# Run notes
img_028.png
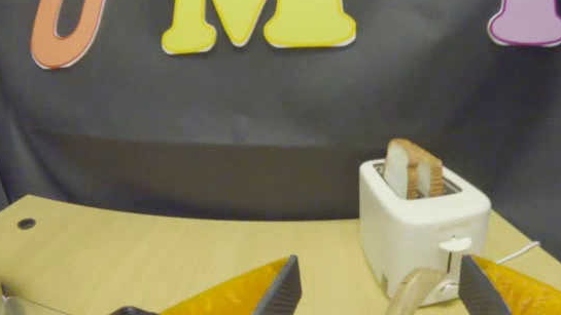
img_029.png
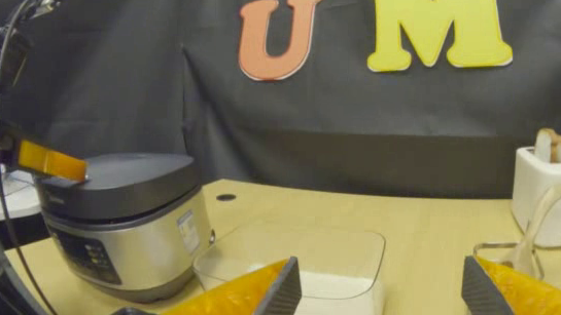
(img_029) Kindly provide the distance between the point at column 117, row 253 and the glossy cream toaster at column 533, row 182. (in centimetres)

Approximately 64.6 cm.

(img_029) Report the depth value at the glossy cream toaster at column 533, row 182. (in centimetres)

Approximately 45.4 cm.

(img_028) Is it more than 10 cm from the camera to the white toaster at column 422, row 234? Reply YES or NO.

YES.

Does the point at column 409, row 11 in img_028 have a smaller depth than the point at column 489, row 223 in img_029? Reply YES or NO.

YES.

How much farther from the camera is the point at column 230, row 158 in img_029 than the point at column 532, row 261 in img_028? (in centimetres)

81.6 cm.

